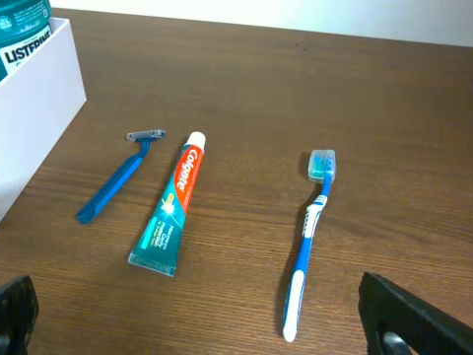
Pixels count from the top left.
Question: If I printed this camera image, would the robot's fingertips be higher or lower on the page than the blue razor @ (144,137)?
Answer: Lower.

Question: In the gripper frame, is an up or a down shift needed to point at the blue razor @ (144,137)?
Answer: Down.

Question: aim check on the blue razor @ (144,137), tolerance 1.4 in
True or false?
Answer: False.

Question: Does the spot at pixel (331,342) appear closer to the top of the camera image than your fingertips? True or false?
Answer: False.

